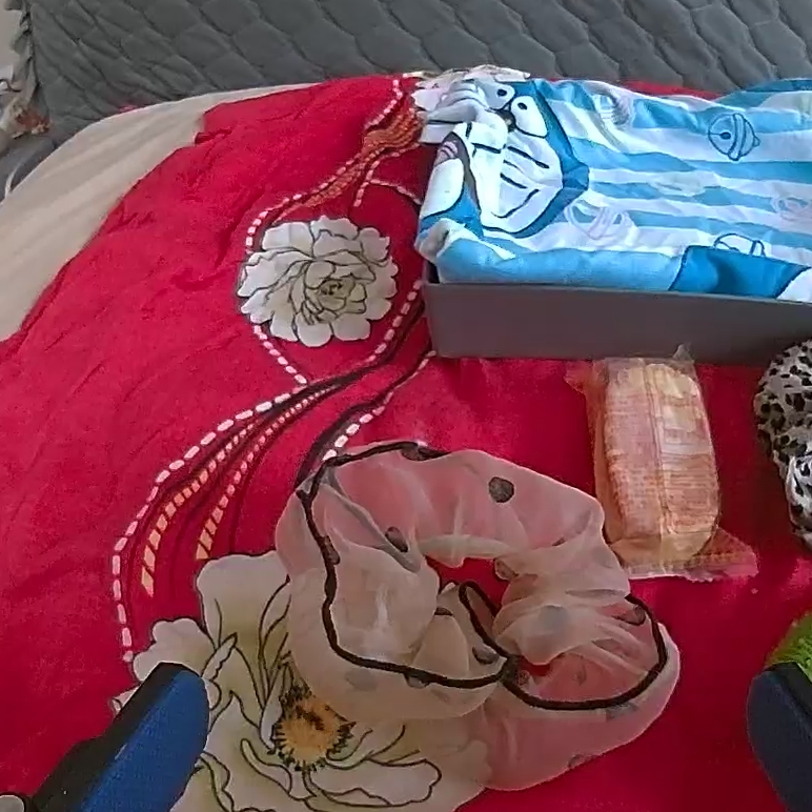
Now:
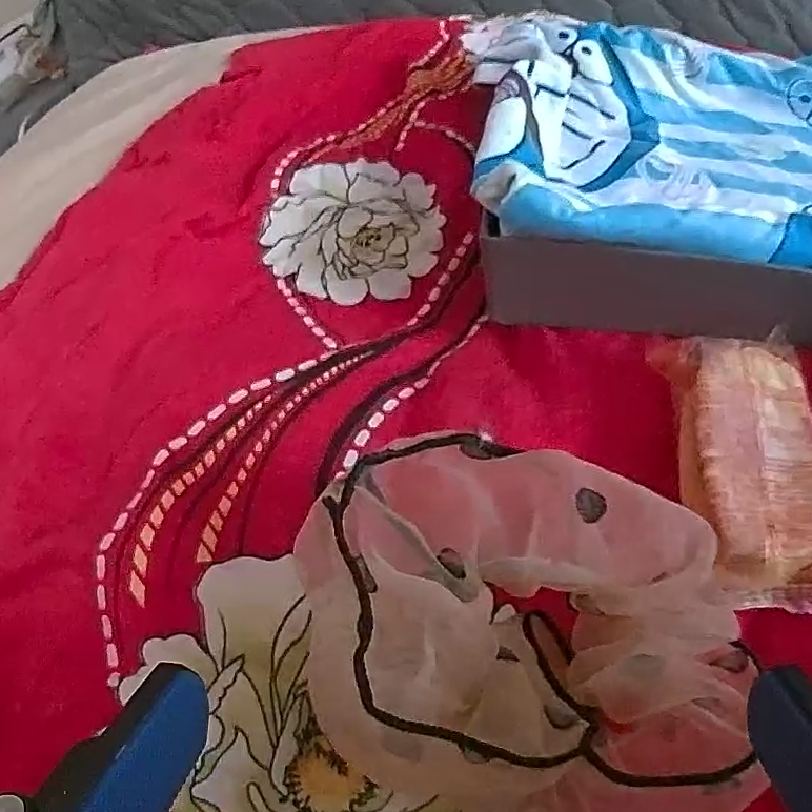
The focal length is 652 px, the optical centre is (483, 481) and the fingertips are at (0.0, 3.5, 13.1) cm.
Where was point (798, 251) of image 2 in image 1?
[696, 279]
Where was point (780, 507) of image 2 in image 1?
[675, 492]
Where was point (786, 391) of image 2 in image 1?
[683, 398]
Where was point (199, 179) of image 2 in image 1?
[181, 236]
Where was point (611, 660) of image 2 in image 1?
[525, 611]
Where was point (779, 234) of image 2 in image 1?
[677, 265]
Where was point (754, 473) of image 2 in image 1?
[652, 466]
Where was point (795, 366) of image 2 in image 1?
[692, 377]
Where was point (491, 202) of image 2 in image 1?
[430, 254]
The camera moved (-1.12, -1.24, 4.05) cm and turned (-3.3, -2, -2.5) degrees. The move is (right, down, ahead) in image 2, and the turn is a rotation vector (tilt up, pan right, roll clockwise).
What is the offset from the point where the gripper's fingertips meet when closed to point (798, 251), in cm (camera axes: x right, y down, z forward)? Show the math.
Match in image 1: (696, 279)
Lens distortion: too large to triangulate
Depth: about 19.6 cm
Right of the camera: about 10.9 cm
Down from the camera: about -7.9 cm
From the fingertips = (right, down, depth) - fingertips = (10.9, -7.9, 19.6) - (0.0, 3.5, 13.1) = (10.9, -11.4, 6.5) cm
If I closed now, would that point be between the fingertips? no
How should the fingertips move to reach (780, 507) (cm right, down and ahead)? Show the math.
Match in image 1: (675, 492)
Lens distortion: too large to triangulate
Depth: about 16.5 cm
Right of the camera: about 8.1 cm
Down from the camera: about 0.7 cm
From the fingertips = (right, down, depth) - fingertips = (8.1, 0.7, 16.5) - (0.0, 3.5, 13.1) = (8.1, -2.8, 3.4) cm
If I closed now, would that point be between the fingertips? no
